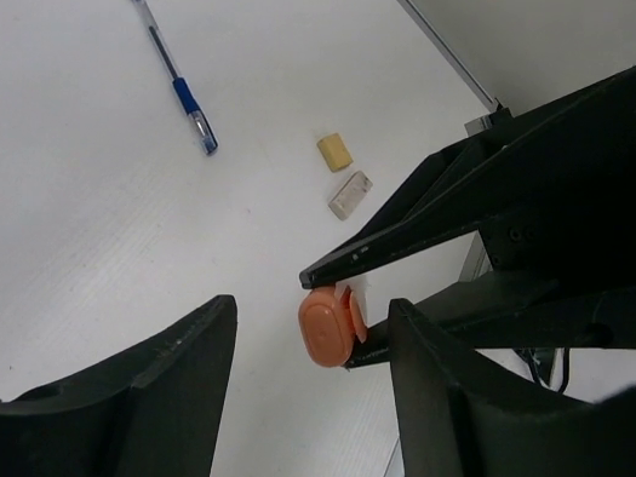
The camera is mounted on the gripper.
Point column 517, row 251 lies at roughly 17.2 cm from the camera.
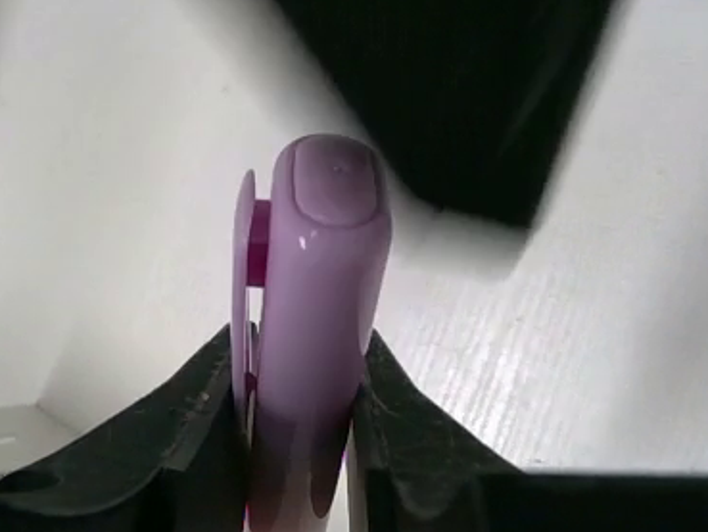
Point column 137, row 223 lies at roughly 40.9 cm from the camera.
